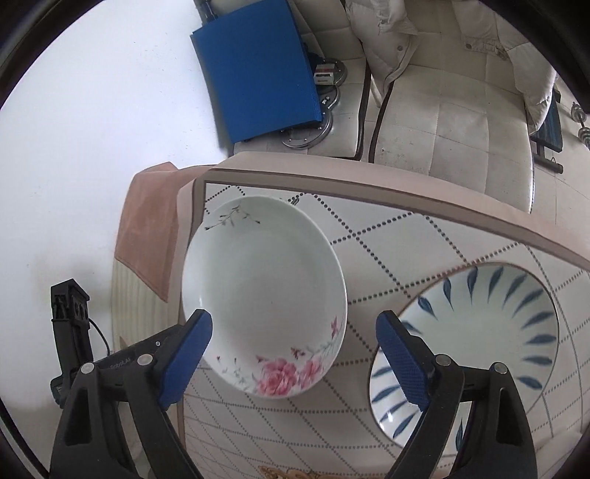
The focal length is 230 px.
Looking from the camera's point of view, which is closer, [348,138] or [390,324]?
[390,324]

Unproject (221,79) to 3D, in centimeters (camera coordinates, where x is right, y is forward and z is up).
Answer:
(-20.7, 49.7, 49.3)

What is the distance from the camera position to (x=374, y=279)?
182 mm

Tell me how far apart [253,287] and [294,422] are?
6.53 inches

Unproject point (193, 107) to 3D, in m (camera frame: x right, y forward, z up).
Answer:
(-0.291, 0.525, 0.417)

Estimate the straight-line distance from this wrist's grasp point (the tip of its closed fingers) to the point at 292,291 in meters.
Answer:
0.089

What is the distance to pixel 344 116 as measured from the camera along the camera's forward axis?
50.4cm

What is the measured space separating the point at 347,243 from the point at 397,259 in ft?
0.151

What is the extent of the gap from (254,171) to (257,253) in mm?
95

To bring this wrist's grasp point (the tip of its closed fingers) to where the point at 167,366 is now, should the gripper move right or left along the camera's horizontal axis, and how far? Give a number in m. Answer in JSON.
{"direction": "left", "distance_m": 0.046}

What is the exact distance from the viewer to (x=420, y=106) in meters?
0.406

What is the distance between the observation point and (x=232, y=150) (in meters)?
0.712

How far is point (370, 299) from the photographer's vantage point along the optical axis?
0.182m

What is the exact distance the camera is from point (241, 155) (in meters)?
0.259

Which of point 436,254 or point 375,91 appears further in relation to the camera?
point 375,91

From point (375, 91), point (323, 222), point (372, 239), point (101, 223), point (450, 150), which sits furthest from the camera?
point (375, 91)

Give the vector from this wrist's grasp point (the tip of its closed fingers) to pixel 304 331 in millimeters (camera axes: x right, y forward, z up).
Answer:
(10, 80, -41)

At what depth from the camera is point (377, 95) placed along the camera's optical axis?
0.497 m

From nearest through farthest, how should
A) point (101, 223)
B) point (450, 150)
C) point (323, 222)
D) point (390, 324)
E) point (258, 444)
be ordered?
point (390, 324) < point (323, 222) < point (258, 444) < point (450, 150) < point (101, 223)

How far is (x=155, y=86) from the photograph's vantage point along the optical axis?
15.59 inches

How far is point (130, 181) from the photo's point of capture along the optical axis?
45.5 cm

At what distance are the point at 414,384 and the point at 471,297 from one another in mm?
123

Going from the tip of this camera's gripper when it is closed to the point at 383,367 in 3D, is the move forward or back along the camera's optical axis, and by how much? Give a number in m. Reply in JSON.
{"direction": "forward", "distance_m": 0.023}

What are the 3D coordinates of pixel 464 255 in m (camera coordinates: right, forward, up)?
(0.137, 0.145, -0.004)

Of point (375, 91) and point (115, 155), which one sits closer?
point (115, 155)

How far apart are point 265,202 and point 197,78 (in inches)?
23.15

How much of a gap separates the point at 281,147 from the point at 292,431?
24.78 inches
